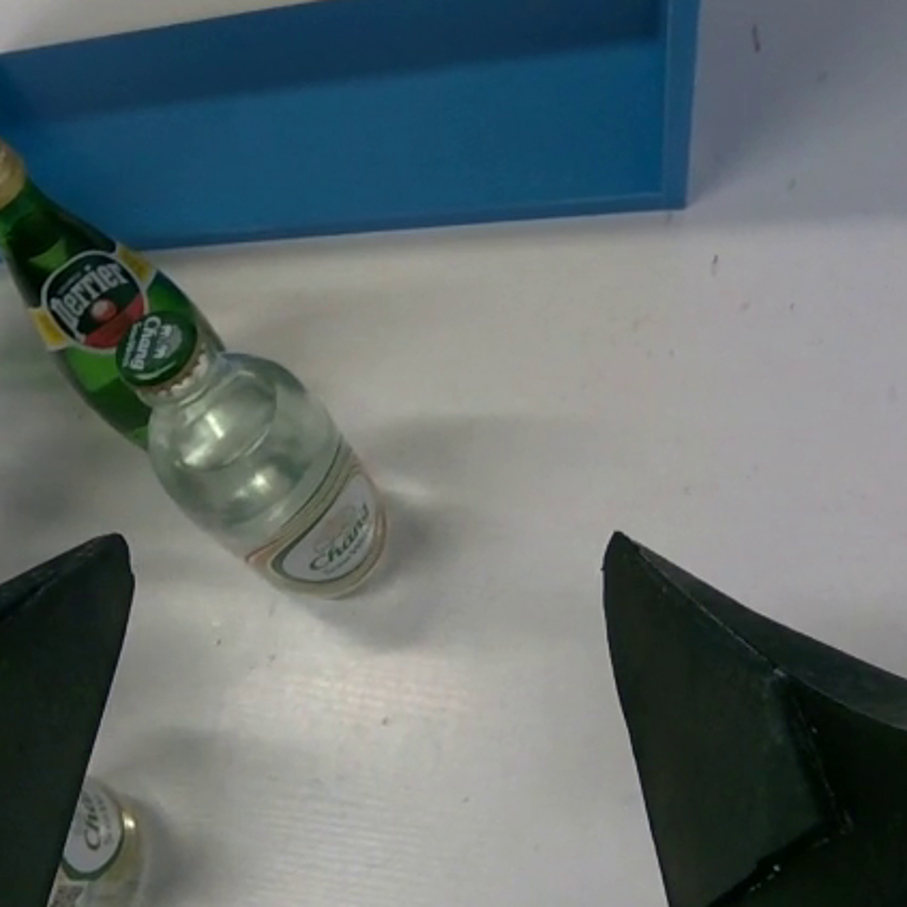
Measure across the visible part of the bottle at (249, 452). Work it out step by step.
Actual span ≈ 5.9 cm
Edges: (188, 514), (307, 394)
Span in pixels = sqrt((307 - 188)^2 + (514 - 394)^2) = 169 px
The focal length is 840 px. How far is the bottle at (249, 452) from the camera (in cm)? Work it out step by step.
Distance from the camera = focal length * actual span / span in pixels = 840 * 5.9 / 169 = 29.3 cm
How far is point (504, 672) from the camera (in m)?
0.348
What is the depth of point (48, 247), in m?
0.316
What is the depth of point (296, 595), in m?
0.387
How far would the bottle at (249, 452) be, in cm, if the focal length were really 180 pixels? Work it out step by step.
Distance from the camera = focal length * actual span / span in pixels = 180 * 5.9 / 169 = 6.3 cm
